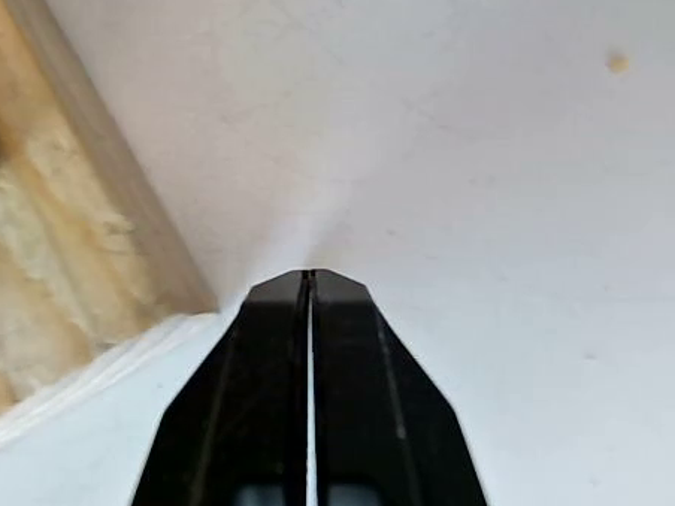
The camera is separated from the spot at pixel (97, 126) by 3.7in.
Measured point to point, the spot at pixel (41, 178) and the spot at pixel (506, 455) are 4.2in apart.
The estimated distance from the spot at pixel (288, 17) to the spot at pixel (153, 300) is 2.9in.
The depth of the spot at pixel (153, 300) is 3.4in.
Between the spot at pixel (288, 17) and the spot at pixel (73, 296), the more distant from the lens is the spot at pixel (288, 17).
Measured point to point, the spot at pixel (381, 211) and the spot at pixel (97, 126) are 2.6in apart.
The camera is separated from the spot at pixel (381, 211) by 4.0in.
